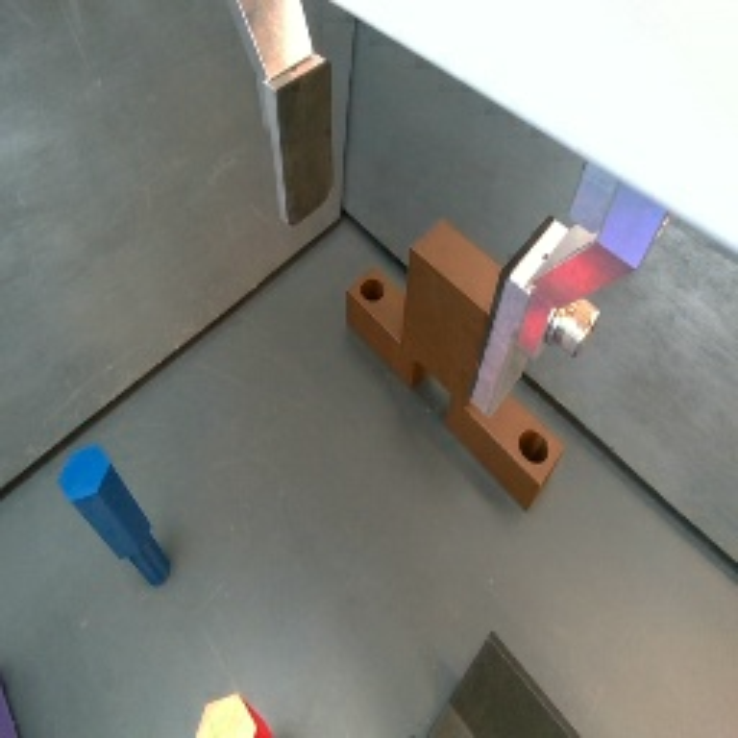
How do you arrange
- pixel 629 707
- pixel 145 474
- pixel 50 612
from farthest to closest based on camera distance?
pixel 145 474 > pixel 50 612 > pixel 629 707

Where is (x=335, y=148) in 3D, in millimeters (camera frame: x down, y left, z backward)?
(-159, 23, -427)

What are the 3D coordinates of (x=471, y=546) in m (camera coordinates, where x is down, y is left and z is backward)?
(0.085, -0.073, -0.295)

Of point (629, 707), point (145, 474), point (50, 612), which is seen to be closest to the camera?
point (629, 707)

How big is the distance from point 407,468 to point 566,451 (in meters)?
0.117

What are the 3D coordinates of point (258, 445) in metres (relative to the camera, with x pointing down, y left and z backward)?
(0.040, 0.074, -0.329)

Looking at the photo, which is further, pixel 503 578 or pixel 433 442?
pixel 433 442

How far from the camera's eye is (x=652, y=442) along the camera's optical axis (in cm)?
30.4

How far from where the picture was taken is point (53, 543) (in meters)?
0.294

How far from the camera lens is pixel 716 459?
0.287 metres

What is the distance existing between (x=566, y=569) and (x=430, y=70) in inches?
12.54

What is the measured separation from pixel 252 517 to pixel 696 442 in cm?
29.5

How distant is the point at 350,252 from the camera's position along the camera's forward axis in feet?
1.391

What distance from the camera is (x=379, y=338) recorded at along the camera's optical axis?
1.161ft

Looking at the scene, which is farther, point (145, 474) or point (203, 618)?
point (145, 474)

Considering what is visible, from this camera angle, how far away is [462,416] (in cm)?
31.3

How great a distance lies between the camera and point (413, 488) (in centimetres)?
31.4

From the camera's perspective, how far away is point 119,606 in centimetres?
27.6

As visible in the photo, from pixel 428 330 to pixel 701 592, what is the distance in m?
0.212

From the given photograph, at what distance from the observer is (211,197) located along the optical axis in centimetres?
36.9

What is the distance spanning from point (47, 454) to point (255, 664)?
0.194 metres

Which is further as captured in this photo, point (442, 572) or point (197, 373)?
point (197, 373)

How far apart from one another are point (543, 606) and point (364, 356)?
0.607 ft
